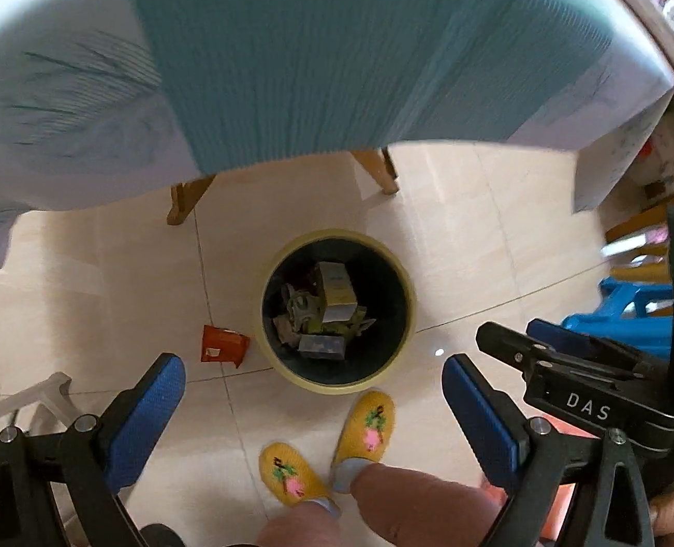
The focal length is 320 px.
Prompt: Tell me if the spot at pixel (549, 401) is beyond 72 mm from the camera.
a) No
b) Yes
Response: b)

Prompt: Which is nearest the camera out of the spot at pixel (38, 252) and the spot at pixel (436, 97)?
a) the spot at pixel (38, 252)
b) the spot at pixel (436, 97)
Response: b)

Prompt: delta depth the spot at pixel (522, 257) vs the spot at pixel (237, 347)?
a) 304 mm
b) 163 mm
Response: b)

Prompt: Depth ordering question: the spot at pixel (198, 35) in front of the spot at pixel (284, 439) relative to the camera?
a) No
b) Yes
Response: b)

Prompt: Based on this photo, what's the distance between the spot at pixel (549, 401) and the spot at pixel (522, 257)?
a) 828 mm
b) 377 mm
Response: a)

